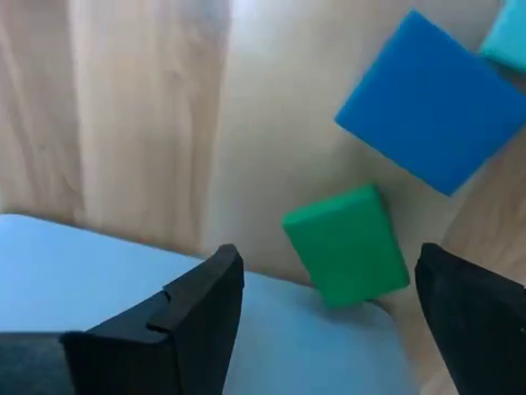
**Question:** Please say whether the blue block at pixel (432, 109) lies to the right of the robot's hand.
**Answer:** yes

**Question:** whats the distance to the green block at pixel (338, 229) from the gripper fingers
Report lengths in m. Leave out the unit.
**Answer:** 0.011

